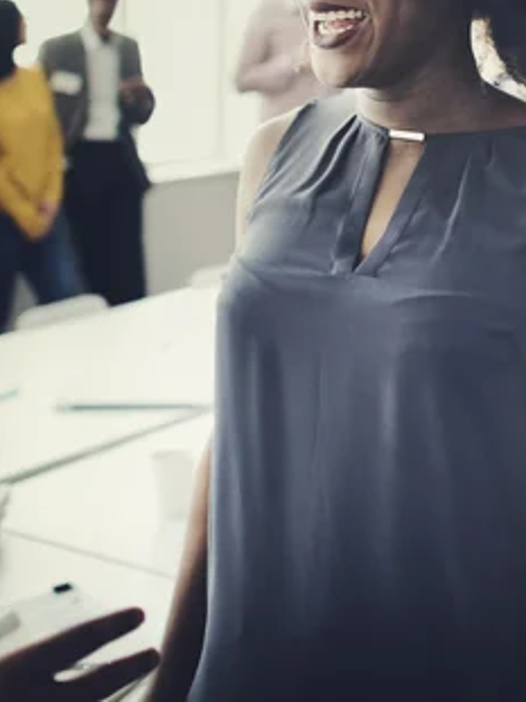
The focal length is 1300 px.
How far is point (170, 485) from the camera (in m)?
2.059
